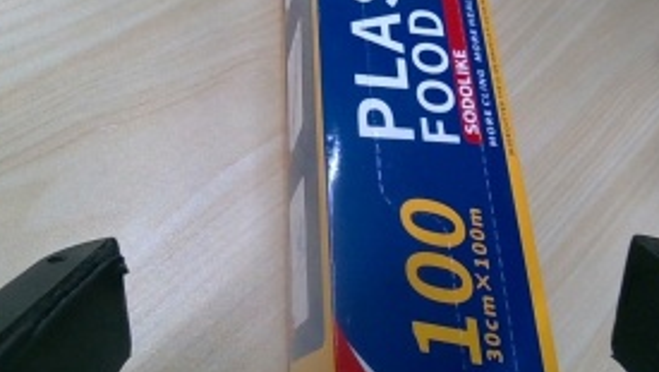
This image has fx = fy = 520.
| the box located at (422, 234) distance from pixel (537, 150) | 112 millimetres |
| camera range to pixel (418, 85) | 129 millimetres |
| pixel (650, 99) rearward offset from the box located at (422, 234) | 119 millimetres |
